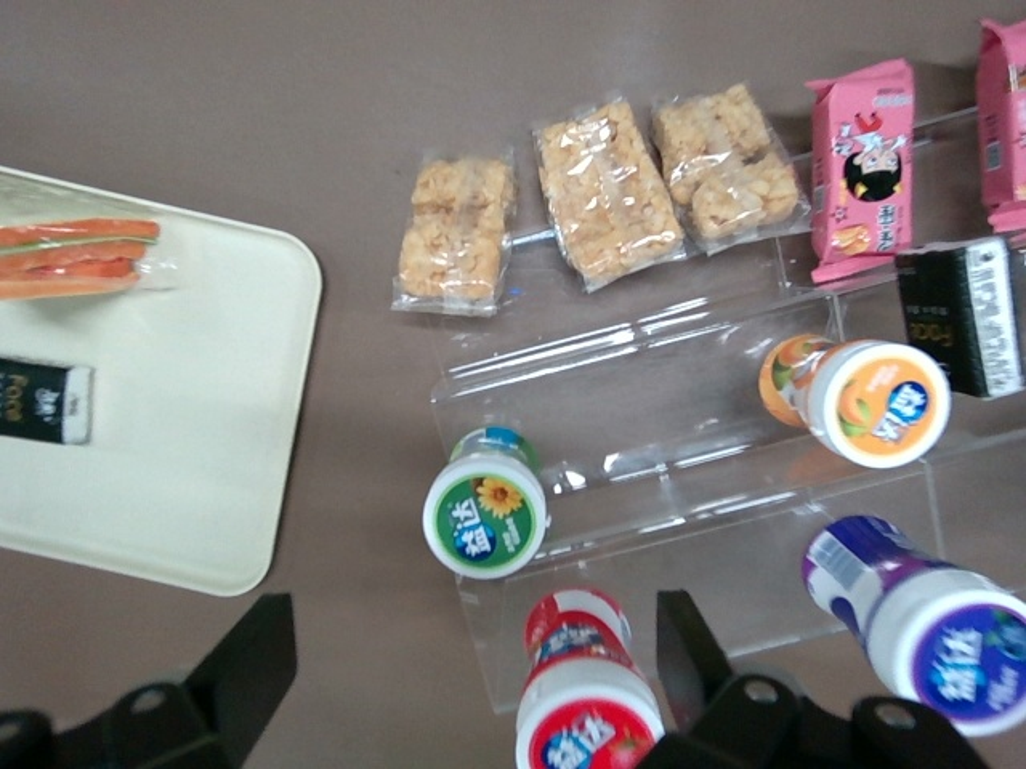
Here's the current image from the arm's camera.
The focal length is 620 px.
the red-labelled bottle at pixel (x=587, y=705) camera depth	22 centimetres.
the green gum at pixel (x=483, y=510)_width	5 centimetres.
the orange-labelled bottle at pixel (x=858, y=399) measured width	5 centimetres.
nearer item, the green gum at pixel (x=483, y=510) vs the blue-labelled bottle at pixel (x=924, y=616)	The blue-labelled bottle.
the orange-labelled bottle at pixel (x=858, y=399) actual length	9 centimetres.
